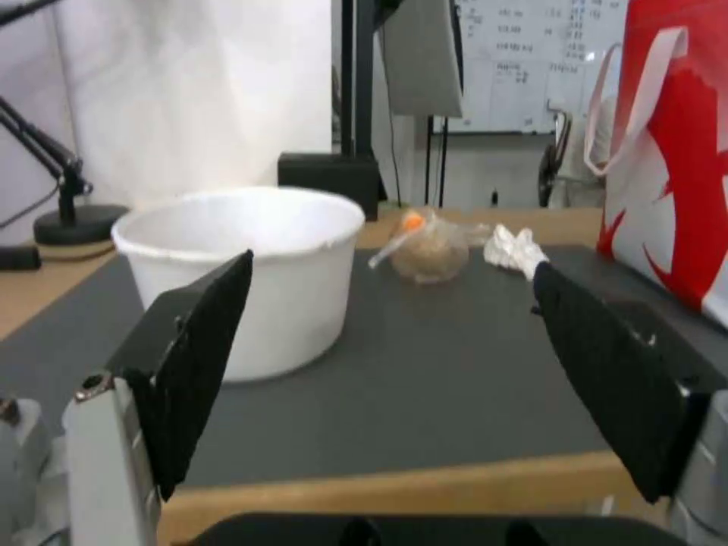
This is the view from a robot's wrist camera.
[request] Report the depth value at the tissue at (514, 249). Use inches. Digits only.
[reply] 20.6
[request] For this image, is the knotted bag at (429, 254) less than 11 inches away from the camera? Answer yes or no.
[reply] No
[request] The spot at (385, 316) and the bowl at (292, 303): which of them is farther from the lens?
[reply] spot at (385, 316)
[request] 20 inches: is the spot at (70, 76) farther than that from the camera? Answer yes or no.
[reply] Yes
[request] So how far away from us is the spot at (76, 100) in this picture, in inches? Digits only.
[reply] 30.7
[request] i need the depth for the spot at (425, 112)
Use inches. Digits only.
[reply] 80.1
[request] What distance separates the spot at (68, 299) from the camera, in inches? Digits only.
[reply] 16.6
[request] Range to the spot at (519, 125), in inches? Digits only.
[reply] 120.4
